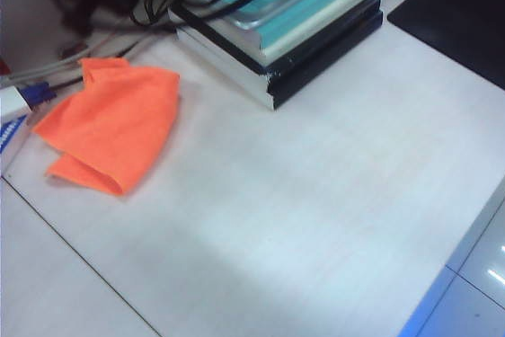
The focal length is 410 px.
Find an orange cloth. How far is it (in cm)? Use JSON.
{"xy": [110, 128], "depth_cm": 53.4}
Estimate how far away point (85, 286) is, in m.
0.458
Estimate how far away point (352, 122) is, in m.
0.620
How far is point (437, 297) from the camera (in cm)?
129.5
